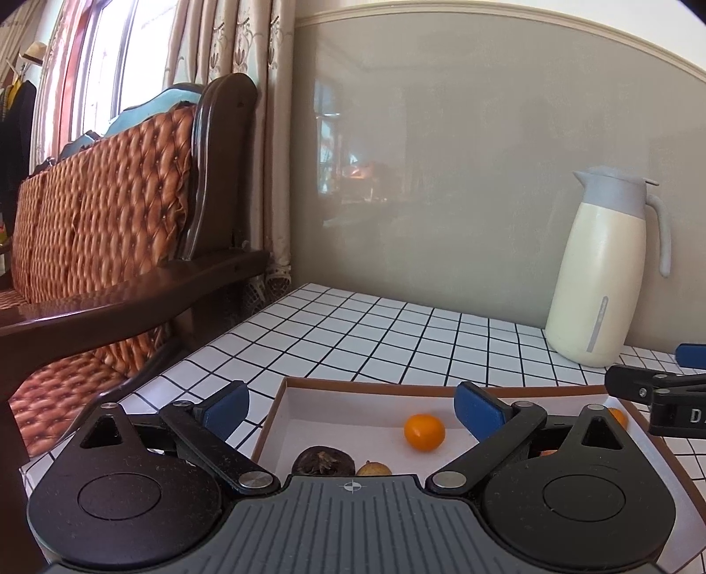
the tray near [282, 399] camera distance ... 0.253 metres
the mangosteen near [323, 459] depth from viewpoint ... 0.205 metres
camera distance difference point [177, 146] vs point [518, 434] ... 0.392 metres
viewer distance to point [627, 247] ... 0.312 metres
